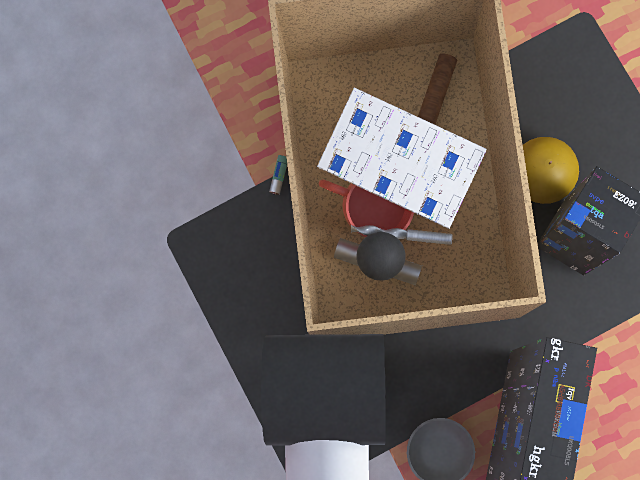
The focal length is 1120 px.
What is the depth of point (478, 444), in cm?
140.8
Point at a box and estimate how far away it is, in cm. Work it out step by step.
Location: (401, 158)
Endpoints: (335, 127), (467, 189)
Apparent span = √((467 − 335)² + (189 − 127)²) = 146 px
Real span ≈ 16.6 cm
Depth = focal length × real span ÷ apparent span = 1120 × 16.6 ÷ 146 = 127.3 cm
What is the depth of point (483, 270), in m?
1.435
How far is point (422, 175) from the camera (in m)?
1.271
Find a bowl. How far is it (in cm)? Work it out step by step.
Location: (440, 450)
Endpoints: (407, 449), (474, 449)
Apparent span = 474 − 407 = 67 px
Real span ≈ 8.3 cm
Depth = focal length × real span ÷ apparent span = 1120 × 8.3 ÷ 67 = 138.7 cm
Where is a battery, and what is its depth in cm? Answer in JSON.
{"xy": [278, 175], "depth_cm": 145.3}
